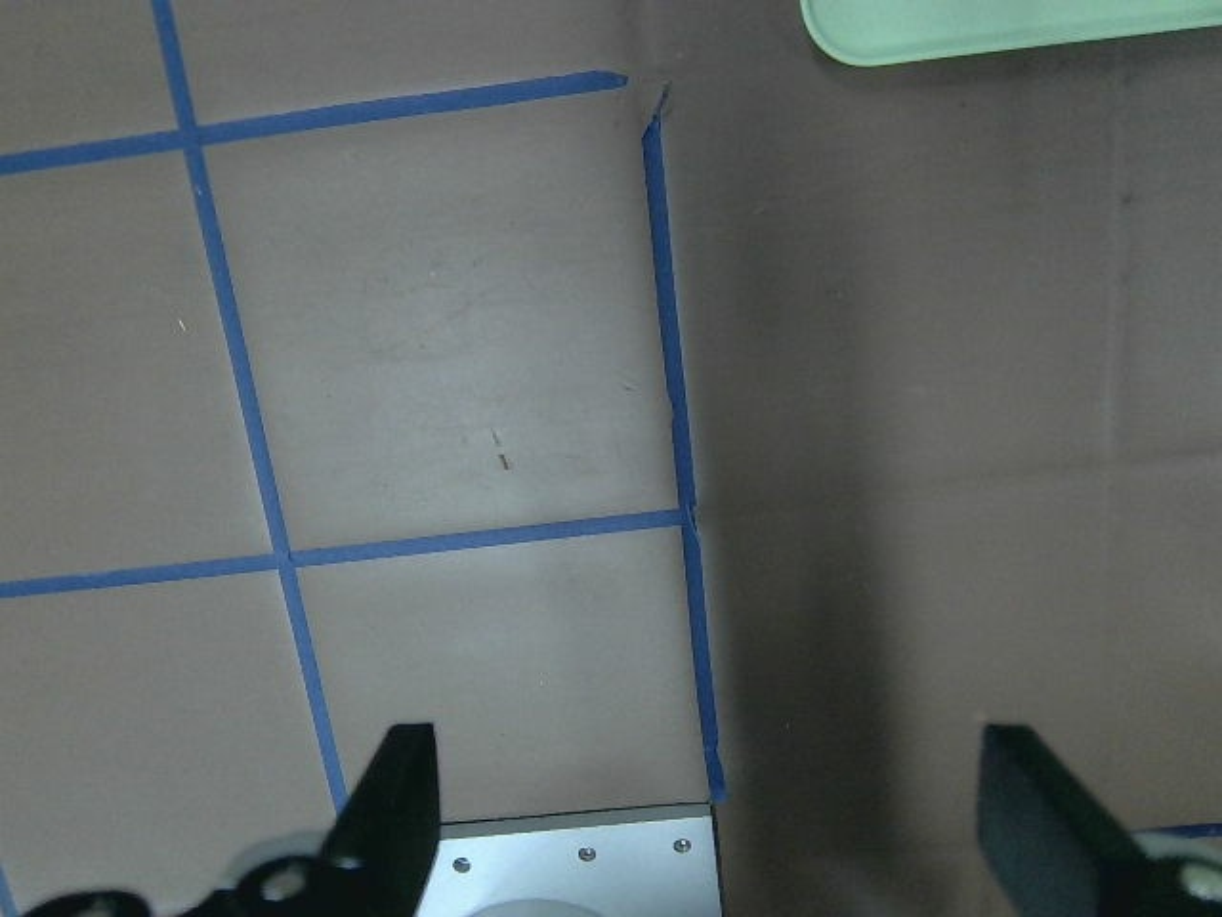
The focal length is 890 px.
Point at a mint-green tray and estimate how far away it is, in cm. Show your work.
Position in the image: (863, 33)
Opposite edges: (810, 32), (1163, 32)
Apparent size = 1163 − 810 = 353 px
Actual size ≈ 17.8 cm
Depth = focal length × actual size / apparent size = 890 × 17.8 / 353 = 44.9 cm
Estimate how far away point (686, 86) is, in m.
0.455
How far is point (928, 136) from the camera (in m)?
0.460
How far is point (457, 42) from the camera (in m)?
0.450
